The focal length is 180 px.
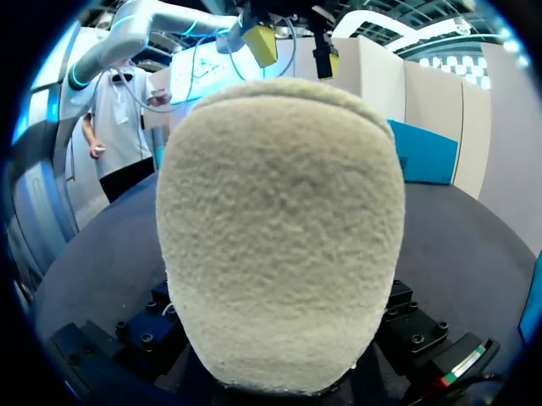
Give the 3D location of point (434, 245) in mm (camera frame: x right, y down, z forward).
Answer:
(189, 47, 159)

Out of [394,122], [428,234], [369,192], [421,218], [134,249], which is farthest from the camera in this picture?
[394,122]

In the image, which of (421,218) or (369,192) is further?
(421,218)

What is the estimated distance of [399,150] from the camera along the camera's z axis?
322 mm

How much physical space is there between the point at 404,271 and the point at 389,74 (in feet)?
7.033

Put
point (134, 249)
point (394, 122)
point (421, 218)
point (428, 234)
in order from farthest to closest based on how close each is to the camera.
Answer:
point (394, 122)
point (421, 218)
point (428, 234)
point (134, 249)

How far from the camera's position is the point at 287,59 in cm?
141.0

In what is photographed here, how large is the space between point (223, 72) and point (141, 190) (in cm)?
160.6

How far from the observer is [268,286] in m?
0.041

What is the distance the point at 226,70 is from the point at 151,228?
5.799ft

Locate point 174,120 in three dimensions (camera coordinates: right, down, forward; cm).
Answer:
(-129.4, -104.6, 165.0)

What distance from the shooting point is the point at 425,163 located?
0.338 metres

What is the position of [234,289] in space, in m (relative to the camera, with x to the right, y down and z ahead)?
(-0.012, 0.021, 0.041)

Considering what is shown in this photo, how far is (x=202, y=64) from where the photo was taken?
1.216 metres

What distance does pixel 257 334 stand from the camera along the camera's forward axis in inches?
1.59

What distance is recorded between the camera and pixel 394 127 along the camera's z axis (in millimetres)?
296

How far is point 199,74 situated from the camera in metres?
1.265

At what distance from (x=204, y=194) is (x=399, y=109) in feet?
7.525

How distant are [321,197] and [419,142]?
0.446 m

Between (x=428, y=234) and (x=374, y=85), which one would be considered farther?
(x=374, y=85)

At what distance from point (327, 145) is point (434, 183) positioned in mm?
539

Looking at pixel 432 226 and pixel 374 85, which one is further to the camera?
pixel 374 85

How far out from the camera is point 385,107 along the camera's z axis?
1432 mm
